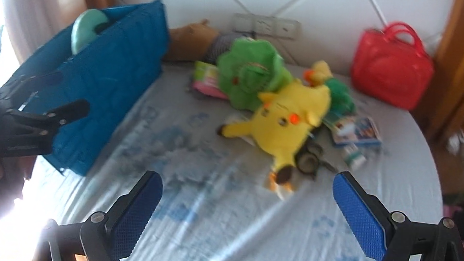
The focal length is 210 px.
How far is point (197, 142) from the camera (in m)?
0.57
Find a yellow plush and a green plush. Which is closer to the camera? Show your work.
Yellow plush: at (281, 125), depth ~ 46.6 cm
Green plush: at (253, 67), depth ~ 58.4 cm
Depths: 46.6 < 58.4
Closer: yellow plush
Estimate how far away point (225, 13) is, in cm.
78.8
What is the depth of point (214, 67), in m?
0.65
